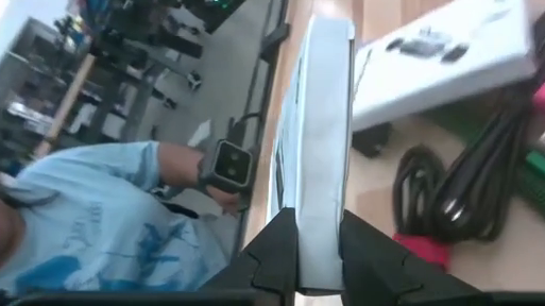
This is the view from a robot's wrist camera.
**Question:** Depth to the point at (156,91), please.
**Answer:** Approx. 375.1 centimetres.

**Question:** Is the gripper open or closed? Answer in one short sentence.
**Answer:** The gripper is closed on a white object.

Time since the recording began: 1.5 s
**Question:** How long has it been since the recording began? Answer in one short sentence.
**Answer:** It has been 1.5 s since the recording began.

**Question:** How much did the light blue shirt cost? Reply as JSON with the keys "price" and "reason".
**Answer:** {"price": null, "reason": "The photo can't show what the shirt cost."}

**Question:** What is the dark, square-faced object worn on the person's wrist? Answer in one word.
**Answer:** Watch

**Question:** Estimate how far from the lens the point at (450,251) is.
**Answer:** Approx. 19.2 centimetres.

